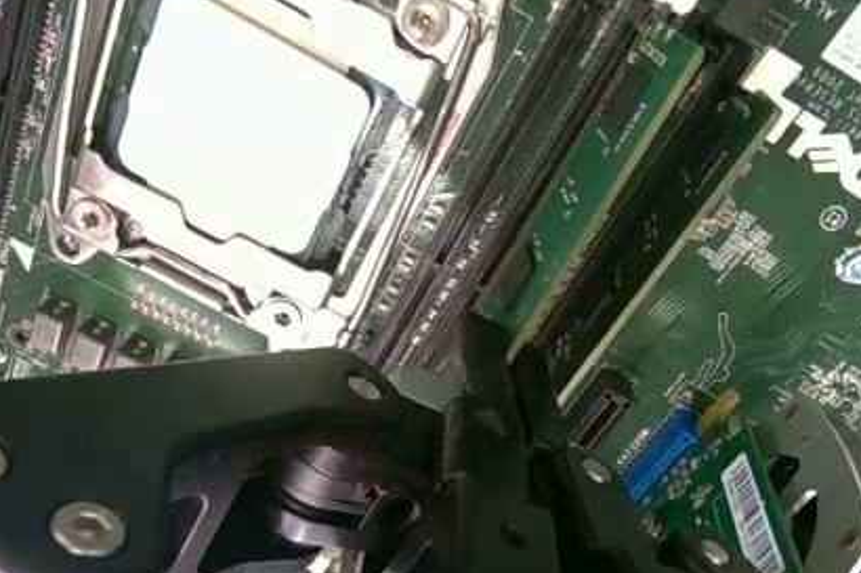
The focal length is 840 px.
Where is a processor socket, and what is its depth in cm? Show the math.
Position in the image: (280, 91)
Edge pixels: (104, 25), (439, 165)
Size in pixels = √((439 - 104)² + (165 - 25)²) = 363 px
Physical size ≈ 6.9 cm
Depth = focal length · physical size / size in pixels = 840 · 6.9 / 363 = 16.0 cm
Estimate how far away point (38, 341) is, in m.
0.198
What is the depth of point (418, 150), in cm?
16.4
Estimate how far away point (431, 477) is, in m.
0.121
